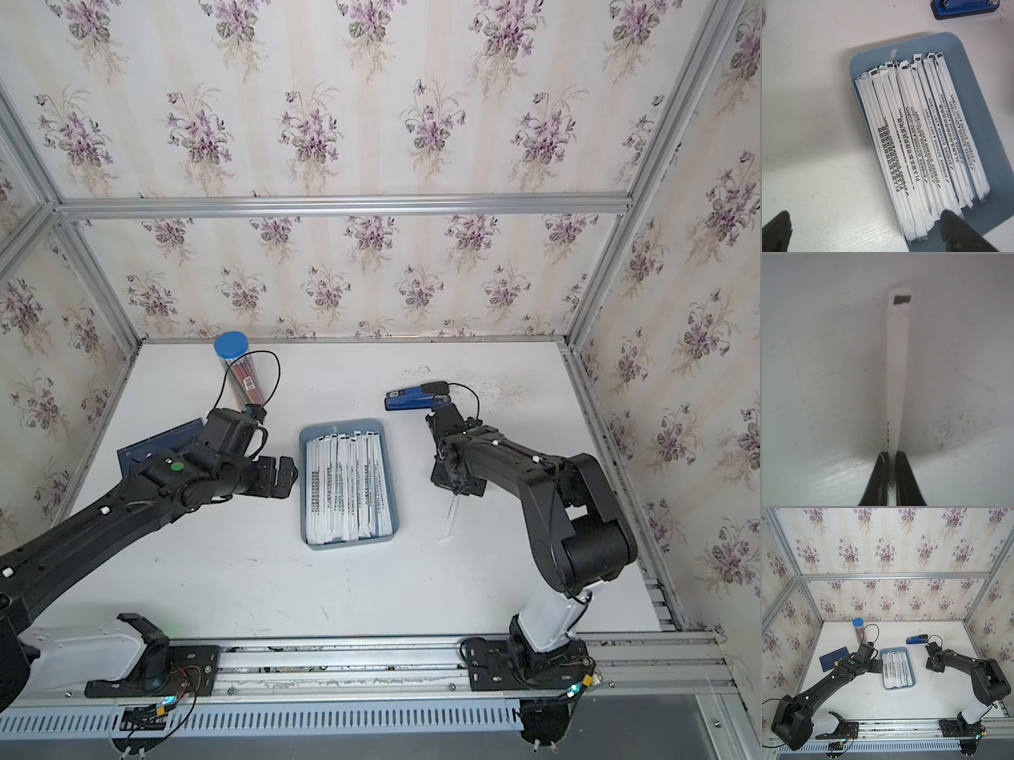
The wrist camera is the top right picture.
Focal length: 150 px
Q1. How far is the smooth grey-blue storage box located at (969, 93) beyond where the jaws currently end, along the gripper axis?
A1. Approximately 18.1 cm

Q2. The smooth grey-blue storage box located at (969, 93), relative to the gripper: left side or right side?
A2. Right

